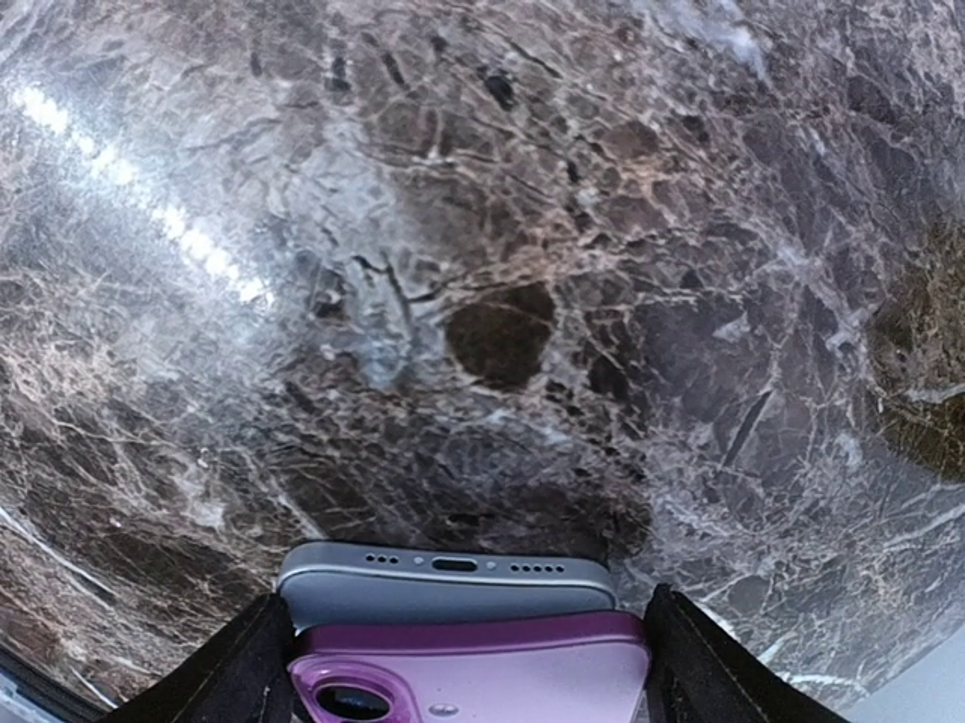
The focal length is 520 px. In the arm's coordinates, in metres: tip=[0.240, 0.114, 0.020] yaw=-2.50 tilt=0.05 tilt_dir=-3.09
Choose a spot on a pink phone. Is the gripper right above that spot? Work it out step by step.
Pink phone: at (567, 669)
Where the gripper would land: (470, 625)
Offset right in the image ≈ 0.017 m
Offset up in the image ≈ 0.002 m
Image right, in the arm's axes = (cos(yaw), sin(yaw)) = (cos(-2.50), sin(-2.50)) = (-0.801, -0.598)
Image up, in the arm's axes = (-sin(yaw), cos(yaw)) = (0.598, -0.801)
Move = offset right * image right + offset up * image up = 0.017 * (-0.801, -0.598) + 0.002 * (0.598, -0.801) = (-0.012, -0.012) m
Target = tip + move = (0.240, 0.114) + (-0.012, -0.012) = (0.228, 0.102) m
Distance to move = sqrt((-0.012)^2 + (-0.012)^2) = 0.017 m
Lined up (within 0.02 m)? 0.017 < 0.02, so yes
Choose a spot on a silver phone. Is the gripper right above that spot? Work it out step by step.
Silver phone: at (333, 583)
Where the gripper would land: (470, 625)
Offset right in the image ≈ -0.024 m
Offset up in the image ≈ 0.014 m
Image right, in the arm's axes = (cos(yaw), sin(yaw)) = (cos(-2.50), sin(-2.50)) = (-0.801, -0.598)
Image up, in the arm's axes = (-sin(yaw), cos(yaw)) = (0.598, -0.801)
Move = offset right * image right + offset up * image up = -0.024 * (-0.801, -0.598) + 0.014 * (0.598, -0.801) = (0.028, 0.003) m
Target = tip + move = (0.240, 0.114) + (0.028, 0.003) = (0.268, 0.117) m
Distance to move = sqrt(0.028^2 + 0.003^2) = 0.028 m
Lined up (within 0.02 m)? 0.028 >= 0.02, so no
